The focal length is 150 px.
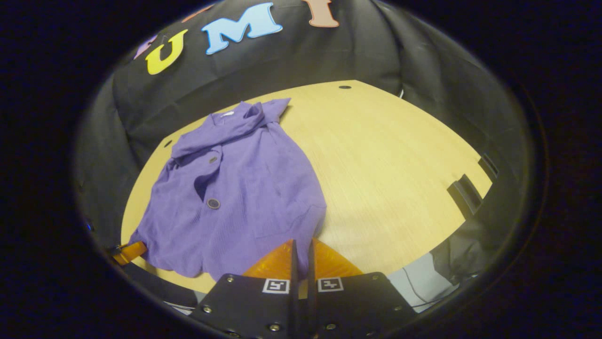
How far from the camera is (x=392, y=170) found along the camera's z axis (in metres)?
0.215

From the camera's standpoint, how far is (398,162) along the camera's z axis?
0.729ft

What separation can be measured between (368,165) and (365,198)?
7.1 cm

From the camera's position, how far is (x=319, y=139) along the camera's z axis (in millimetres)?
295

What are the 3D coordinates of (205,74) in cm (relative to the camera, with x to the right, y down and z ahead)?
(-44.7, -51.7, 43.6)

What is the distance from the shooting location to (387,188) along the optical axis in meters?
0.196

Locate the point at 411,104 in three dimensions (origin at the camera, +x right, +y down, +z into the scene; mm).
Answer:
(370, -264, 358)

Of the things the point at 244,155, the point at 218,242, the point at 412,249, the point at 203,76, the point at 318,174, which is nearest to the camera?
the point at 412,249

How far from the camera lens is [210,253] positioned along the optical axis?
0.490ft

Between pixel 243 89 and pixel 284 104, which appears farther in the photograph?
pixel 243 89

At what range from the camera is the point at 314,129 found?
32.0cm

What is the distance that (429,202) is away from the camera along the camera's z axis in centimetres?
16.2

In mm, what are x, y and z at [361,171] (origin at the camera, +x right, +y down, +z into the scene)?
(94, -4, 224)

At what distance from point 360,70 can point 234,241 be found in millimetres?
877

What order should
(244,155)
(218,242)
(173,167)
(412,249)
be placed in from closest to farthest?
(412,249) < (218,242) < (244,155) < (173,167)

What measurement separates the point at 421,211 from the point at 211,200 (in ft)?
1.060

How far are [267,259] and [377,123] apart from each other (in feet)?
1.174

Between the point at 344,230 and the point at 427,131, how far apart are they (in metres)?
0.340

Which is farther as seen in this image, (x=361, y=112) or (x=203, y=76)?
(x=203, y=76)

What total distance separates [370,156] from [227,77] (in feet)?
2.257

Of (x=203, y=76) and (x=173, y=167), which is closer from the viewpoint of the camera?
(x=173, y=167)

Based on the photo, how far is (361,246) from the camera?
0.497ft

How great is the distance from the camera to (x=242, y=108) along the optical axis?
0.467m
